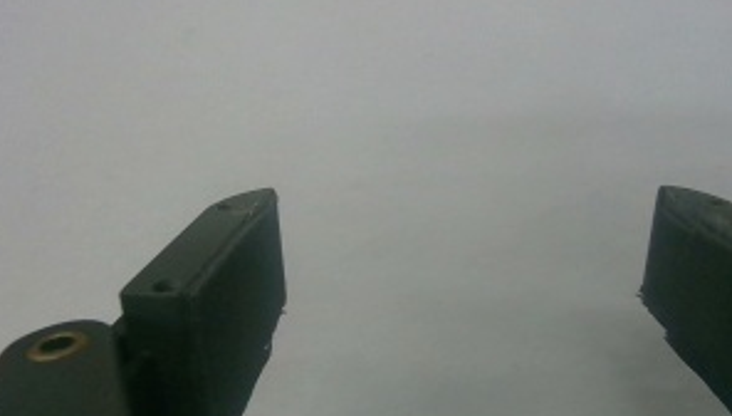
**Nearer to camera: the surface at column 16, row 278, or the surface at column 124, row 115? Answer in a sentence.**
Between the surface at column 124, row 115 and the surface at column 16, row 278, the nearer to the camera turns out to be the surface at column 16, row 278.

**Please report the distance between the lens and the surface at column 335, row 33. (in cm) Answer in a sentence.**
The distance from the camera to the surface at column 335, row 33 comes out to 20.9 centimeters.

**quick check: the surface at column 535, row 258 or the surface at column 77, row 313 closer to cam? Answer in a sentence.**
Of the two, the surface at column 535, row 258 and the surface at column 77, row 313, the one nearest the camera is the surface at column 535, row 258.

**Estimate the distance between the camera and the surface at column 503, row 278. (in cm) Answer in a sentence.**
The surface at column 503, row 278 lies at roughly 13.6 centimeters from the camera.

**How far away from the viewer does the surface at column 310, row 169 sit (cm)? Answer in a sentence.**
Looking through the camera, the surface at column 310, row 169 is about 17.5 centimeters away.

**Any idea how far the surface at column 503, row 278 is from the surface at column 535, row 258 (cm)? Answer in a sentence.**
Taking depth into account, the surface at column 503, row 278 and the surface at column 535, row 258 are 1.0 centimeters apart.

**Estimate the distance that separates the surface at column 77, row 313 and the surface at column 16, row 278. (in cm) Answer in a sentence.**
Taking depth into account, the surface at column 77, row 313 and the surface at column 16, row 278 are 3.1 centimeters apart.

